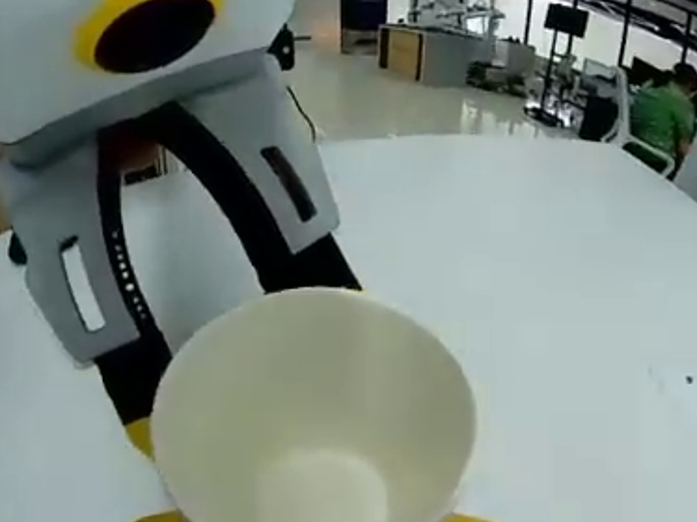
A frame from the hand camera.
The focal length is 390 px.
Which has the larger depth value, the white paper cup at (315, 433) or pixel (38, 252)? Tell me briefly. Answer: Farther: the white paper cup at (315, 433)
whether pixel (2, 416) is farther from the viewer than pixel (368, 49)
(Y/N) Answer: N
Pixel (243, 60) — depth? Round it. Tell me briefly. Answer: Approximately 9 cm.
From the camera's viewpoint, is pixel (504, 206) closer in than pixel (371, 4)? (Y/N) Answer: Y
